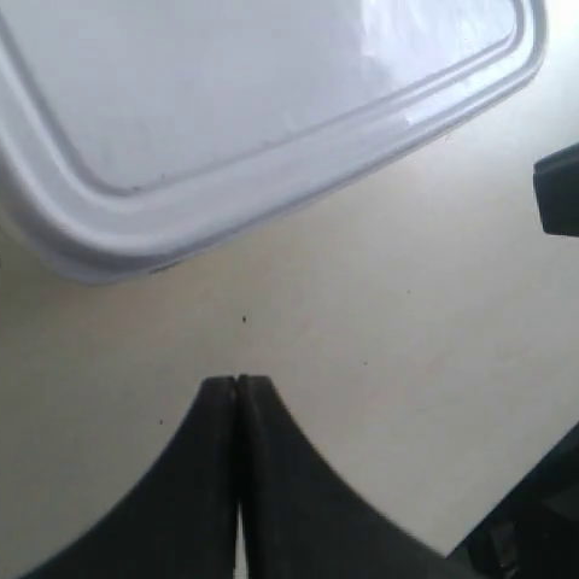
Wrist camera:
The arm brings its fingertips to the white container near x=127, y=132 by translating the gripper 2.5 cm left, 5.3 cm up and 3.3 cm forward.
